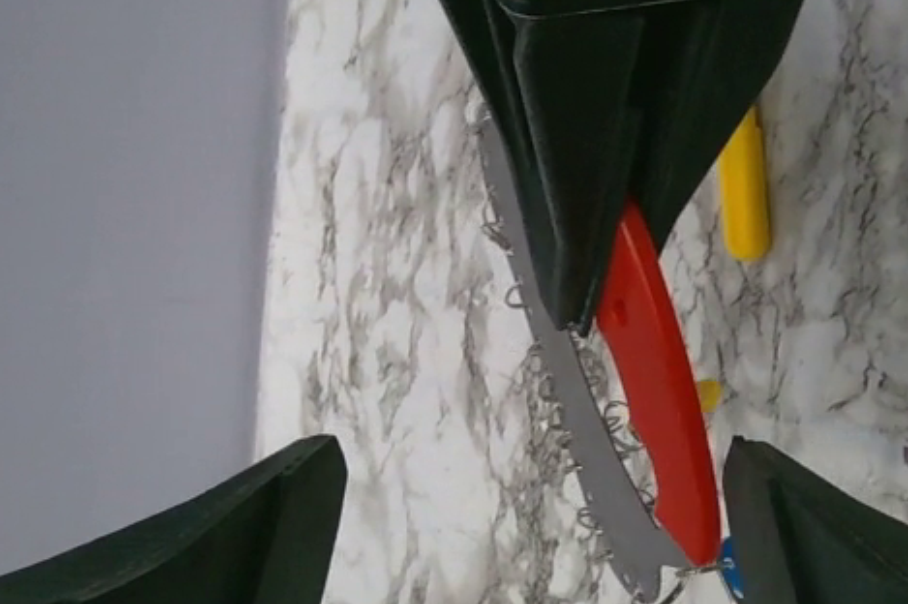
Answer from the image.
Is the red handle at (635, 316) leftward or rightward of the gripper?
Right.
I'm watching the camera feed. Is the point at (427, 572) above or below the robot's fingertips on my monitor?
Below.
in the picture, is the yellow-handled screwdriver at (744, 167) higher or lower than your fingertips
Higher.
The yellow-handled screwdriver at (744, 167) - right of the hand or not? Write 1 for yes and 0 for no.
1
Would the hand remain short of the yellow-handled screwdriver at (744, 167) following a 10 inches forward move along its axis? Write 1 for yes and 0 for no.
0
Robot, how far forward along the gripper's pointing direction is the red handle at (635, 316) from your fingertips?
3.0 centimeters.
